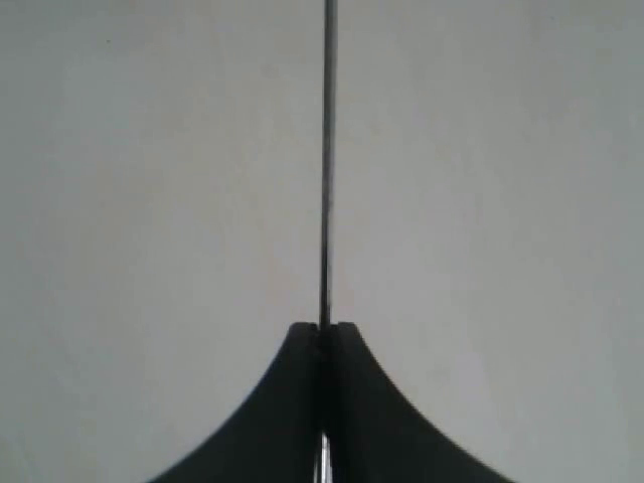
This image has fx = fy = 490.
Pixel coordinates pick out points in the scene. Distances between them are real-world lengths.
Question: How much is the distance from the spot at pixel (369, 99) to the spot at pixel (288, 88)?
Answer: 4.1 centimeters.

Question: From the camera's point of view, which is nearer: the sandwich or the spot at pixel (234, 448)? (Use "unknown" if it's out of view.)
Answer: unknown

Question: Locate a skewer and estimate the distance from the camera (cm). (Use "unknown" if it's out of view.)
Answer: (326, 160), 23.8 centimeters

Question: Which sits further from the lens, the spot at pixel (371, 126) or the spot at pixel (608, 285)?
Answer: The spot at pixel (608, 285).

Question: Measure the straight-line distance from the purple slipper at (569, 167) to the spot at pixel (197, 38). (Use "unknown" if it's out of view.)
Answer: unknown

